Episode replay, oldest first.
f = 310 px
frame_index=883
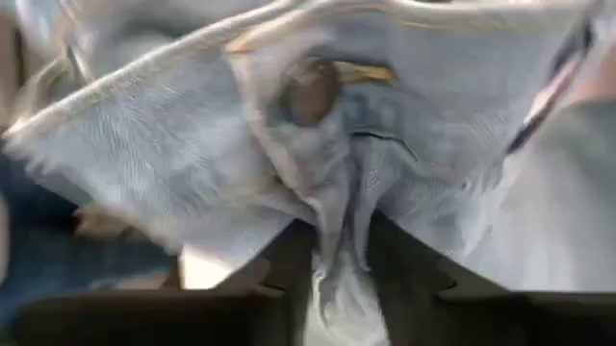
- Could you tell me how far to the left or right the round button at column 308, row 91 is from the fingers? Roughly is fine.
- left by 12 millimeters
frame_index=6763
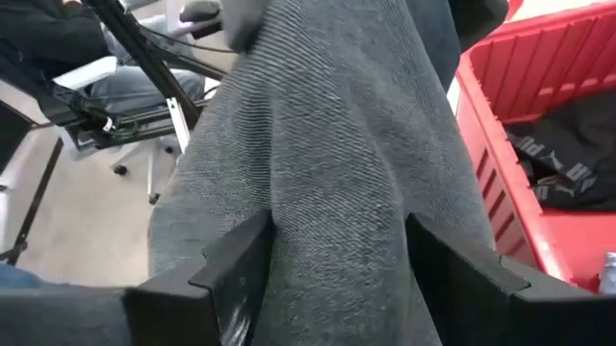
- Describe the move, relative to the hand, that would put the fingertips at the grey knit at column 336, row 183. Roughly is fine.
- left by 2 millimeters, then up by 19 millimeters, then back by 6 millimeters
